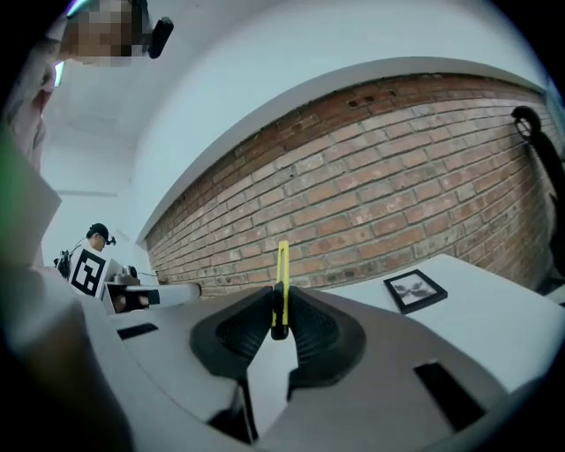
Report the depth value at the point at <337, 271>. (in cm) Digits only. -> 42.7
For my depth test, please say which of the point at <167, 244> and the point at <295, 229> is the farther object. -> point at <167, 244>
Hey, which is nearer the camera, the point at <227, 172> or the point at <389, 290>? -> point at <389, 290>
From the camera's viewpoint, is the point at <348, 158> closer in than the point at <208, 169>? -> yes
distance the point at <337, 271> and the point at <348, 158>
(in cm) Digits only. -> 39.1
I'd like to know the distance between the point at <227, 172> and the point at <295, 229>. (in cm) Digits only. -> 44.8
